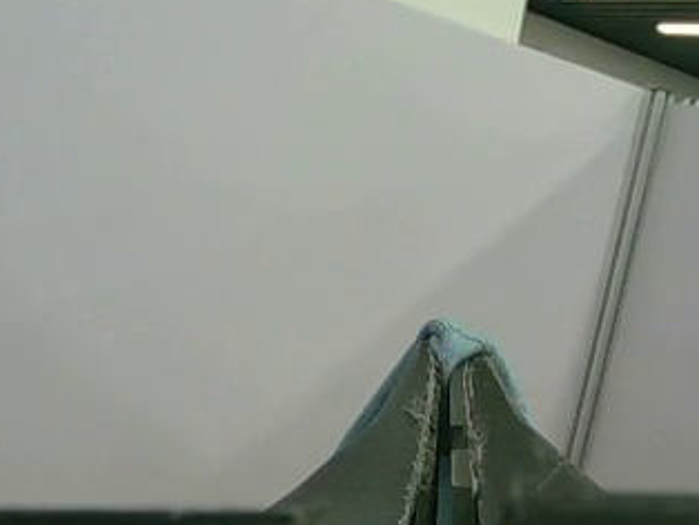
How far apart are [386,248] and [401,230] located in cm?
2.8

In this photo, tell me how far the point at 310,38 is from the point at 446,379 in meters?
0.814

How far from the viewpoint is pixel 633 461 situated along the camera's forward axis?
1165 mm

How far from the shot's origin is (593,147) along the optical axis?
1.144 metres

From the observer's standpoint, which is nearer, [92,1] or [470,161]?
[92,1]

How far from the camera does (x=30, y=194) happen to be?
80.5 centimetres

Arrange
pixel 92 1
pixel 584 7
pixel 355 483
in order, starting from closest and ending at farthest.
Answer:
pixel 355 483
pixel 92 1
pixel 584 7

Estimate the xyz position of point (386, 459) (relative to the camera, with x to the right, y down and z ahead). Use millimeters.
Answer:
(4, 21, 95)

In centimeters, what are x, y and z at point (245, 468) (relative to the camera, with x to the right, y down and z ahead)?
(-11.1, 22.6, 98.7)

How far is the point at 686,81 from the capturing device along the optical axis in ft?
13.184

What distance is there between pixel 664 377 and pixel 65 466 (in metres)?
0.733

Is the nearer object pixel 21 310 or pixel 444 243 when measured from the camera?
pixel 21 310

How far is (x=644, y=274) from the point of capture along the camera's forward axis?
1.154 meters

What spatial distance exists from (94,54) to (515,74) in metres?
0.490

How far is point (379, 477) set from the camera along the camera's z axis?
90mm

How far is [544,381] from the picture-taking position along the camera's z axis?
120.9 cm

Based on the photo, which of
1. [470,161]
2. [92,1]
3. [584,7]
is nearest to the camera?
[92,1]

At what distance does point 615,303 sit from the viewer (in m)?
1.189

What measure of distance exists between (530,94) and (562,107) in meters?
0.057

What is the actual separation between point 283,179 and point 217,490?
1.129 feet

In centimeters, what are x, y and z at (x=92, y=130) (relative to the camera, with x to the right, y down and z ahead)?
(-22.7, -11.9, 81.9)

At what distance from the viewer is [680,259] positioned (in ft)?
3.627
